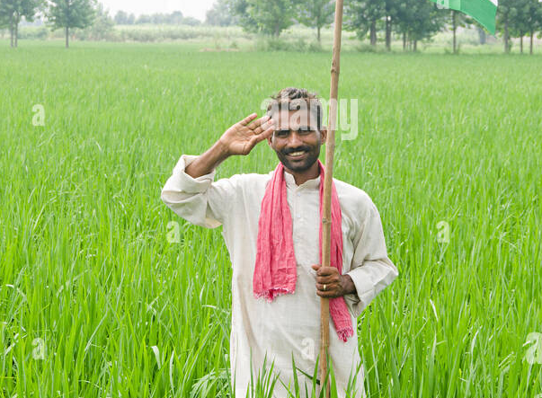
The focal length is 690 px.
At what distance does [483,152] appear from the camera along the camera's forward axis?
6293 mm

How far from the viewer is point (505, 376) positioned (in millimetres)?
2316

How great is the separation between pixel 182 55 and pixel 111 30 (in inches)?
1756

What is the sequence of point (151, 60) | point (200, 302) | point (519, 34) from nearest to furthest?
1. point (200, 302)
2. point (151, 60)
3. point (519, 34)

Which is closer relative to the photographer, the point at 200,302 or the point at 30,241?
the point at 200,302

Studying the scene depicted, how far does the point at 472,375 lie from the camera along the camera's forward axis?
7.22 feet

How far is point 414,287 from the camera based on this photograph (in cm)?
311

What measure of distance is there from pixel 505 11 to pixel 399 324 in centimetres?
3994

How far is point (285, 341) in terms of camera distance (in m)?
2.00

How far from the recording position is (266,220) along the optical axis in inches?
76.3

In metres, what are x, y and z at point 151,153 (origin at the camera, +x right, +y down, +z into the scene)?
(-1.05, -0.41, 6.20)

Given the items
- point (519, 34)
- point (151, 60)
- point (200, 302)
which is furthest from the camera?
point (519, 34)

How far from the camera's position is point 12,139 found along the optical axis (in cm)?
689

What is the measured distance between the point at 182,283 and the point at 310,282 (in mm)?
1110

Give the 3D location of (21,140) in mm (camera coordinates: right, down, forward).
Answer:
(-2418, -574, 6865)

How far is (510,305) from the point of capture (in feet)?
9.04

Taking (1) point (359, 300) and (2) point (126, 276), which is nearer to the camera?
(1) point (359, 300)

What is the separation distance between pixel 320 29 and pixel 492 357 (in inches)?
1636

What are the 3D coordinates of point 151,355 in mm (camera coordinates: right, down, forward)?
(-414, 542, 2487)

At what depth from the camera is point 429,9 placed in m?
40.0

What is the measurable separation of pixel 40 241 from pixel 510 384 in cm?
251

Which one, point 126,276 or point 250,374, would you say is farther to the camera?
point 126,276

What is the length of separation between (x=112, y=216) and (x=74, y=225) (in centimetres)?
22
